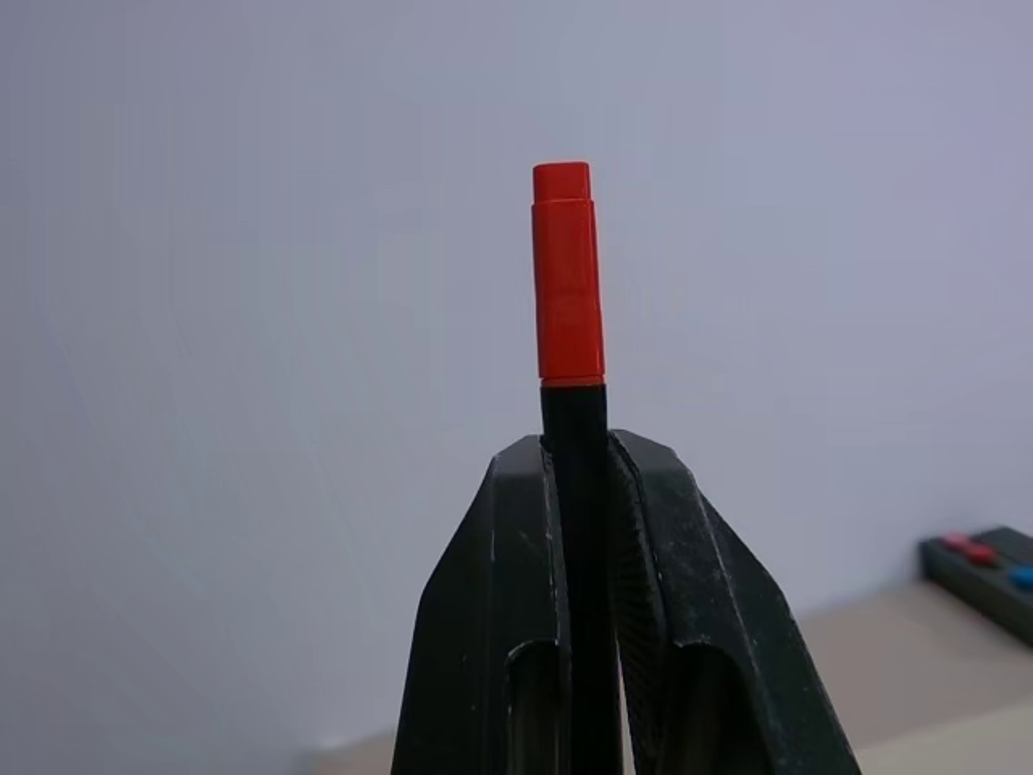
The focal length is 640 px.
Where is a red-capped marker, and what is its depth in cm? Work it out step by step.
Location: (570, 273)
Edge pixels: (561, 164), (572, 386)
Size in the image = √((572 − 561)² + (386 − 164)²) = 222 px
Physical size ≈ 3.6 cm
Distance from the camera = focal length × physical size / size in the image = 640 × 3.6 / 222 = 10.4 cm
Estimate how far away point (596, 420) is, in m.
0.10
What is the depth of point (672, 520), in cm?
7.2
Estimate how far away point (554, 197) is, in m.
0.10
